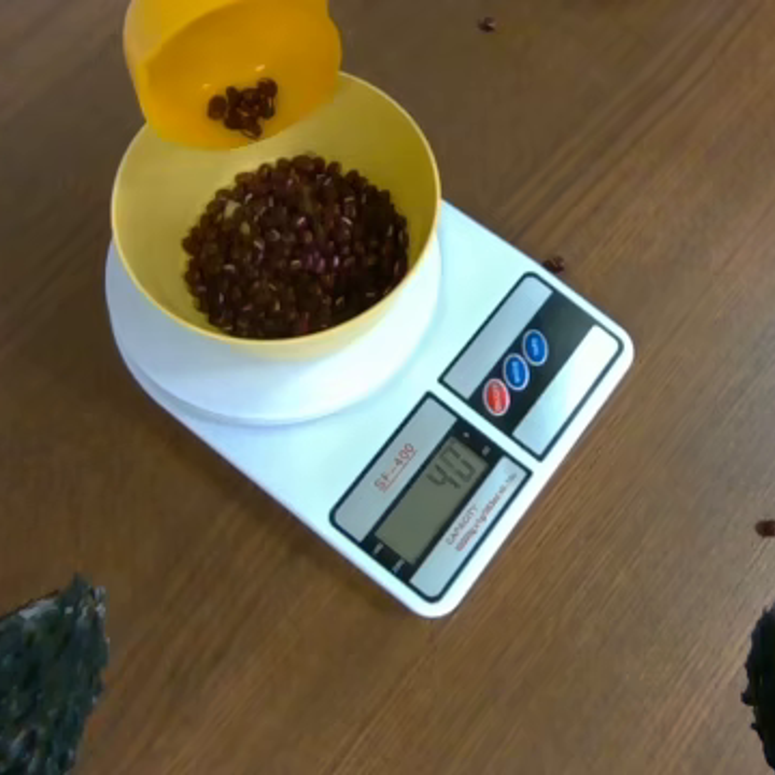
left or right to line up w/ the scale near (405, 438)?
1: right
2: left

2

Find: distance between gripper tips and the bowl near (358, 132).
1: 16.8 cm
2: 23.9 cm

2

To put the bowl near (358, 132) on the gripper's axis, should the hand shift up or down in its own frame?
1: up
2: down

1

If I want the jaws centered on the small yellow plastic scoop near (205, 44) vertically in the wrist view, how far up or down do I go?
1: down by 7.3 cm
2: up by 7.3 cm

2

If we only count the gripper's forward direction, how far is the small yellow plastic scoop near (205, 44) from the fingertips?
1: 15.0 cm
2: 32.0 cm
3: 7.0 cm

1

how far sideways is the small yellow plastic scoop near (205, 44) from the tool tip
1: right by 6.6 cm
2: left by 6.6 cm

2

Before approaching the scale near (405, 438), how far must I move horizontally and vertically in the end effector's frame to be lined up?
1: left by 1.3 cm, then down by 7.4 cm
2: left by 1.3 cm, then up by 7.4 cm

1

